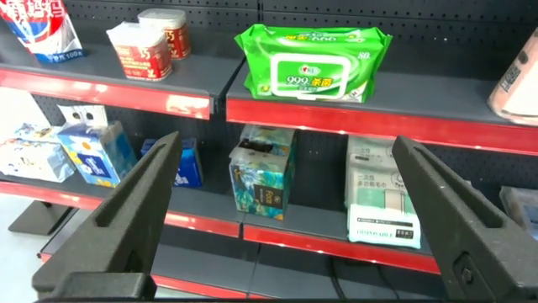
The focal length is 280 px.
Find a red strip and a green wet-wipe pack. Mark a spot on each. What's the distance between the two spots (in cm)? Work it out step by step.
Red strip: at (460, 134), depth ~ 43.1 cm
Green wet-wipe pack: at (311, 63), depth ~ 40.1 cm
Gap across the image ~ 25.6 cm
Depth gap = 43.1 - 40.1 = 3.0 cm
Straight-line distance = sqrt(gap across the image**2 + depth gap**2) = sqrt(25.6**2 + 3.0**2) = 25.8 cm
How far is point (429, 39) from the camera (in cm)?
61.2
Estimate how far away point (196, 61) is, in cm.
55.7
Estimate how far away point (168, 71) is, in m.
0.506
